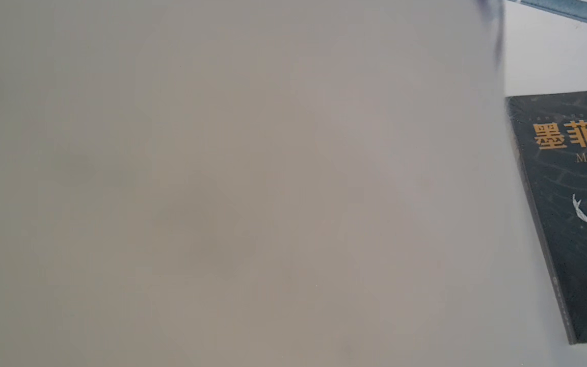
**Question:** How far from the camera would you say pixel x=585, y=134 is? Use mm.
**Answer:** 269 millimeters

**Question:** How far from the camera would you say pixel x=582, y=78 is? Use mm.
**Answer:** 312 millimeters

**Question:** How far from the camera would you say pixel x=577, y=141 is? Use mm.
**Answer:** 268 millimeters

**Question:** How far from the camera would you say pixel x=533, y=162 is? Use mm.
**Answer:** 268 millimeters

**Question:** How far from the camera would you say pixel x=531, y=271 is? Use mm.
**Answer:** 234 millimeters

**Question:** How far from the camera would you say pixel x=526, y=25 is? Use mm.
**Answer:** 363 millimeters

